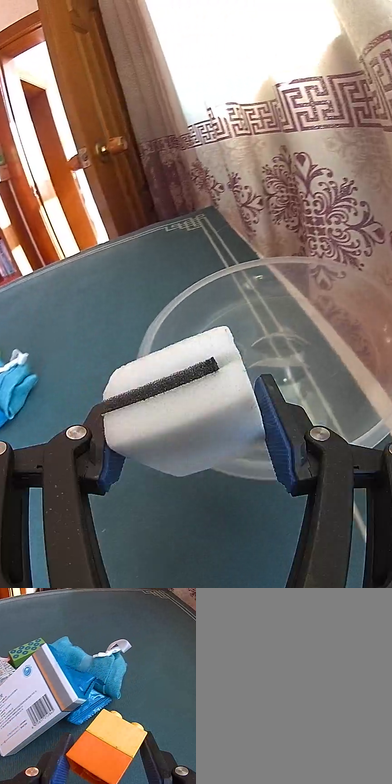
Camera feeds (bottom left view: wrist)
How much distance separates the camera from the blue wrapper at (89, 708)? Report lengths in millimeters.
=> 198
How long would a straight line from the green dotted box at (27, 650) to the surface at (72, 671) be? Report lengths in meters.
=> 0.118
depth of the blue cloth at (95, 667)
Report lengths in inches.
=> 8.3
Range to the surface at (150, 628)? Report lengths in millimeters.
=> 348
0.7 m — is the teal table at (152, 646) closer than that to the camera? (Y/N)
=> Y
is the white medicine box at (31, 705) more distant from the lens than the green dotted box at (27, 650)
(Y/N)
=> N
